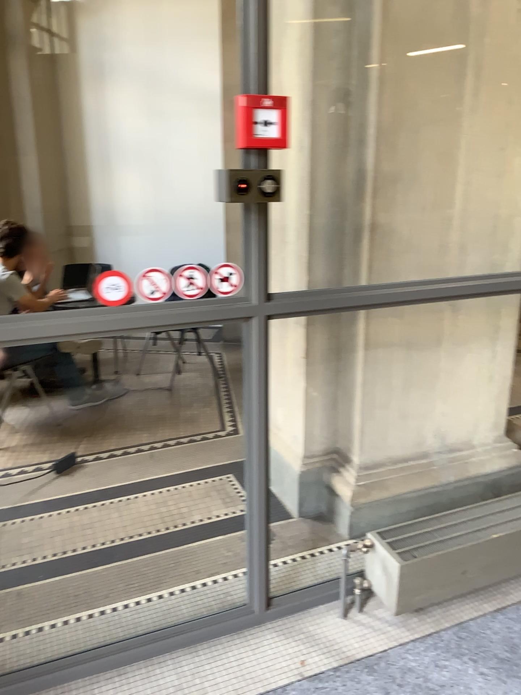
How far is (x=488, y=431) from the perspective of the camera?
2.86 m

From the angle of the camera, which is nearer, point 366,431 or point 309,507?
point 366,431

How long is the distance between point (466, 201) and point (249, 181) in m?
1.31

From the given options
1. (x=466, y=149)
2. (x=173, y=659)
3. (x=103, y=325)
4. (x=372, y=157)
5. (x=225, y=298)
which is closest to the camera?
(x=103, y=325)

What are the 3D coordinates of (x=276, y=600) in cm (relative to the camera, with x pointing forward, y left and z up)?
(214, -6, -94)

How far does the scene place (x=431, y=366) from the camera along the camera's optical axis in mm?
2633

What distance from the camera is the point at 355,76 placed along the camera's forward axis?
7.31 ft

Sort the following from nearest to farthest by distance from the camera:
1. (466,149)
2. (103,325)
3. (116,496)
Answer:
(103,325)
(466,149)
(116,496)

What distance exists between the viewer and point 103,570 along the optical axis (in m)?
2.37

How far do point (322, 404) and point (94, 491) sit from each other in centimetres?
126

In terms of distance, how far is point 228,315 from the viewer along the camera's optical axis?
173cm

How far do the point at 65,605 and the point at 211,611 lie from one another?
564 mm

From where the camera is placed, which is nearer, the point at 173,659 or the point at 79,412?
the point at 173,659

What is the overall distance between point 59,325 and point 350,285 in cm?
127

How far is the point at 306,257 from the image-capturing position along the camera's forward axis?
8.06 ft

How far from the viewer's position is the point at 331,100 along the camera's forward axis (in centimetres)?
229

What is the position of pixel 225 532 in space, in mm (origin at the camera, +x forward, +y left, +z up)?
(2586, 162, -833)

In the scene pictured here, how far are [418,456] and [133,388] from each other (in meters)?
2.33

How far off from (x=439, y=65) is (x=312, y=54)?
50 cm

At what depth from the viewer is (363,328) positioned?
2.45 metres

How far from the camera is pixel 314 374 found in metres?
2.61

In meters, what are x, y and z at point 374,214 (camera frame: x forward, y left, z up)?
(2.32, -0.45, 0.52)

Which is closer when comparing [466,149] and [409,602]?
[409,602]
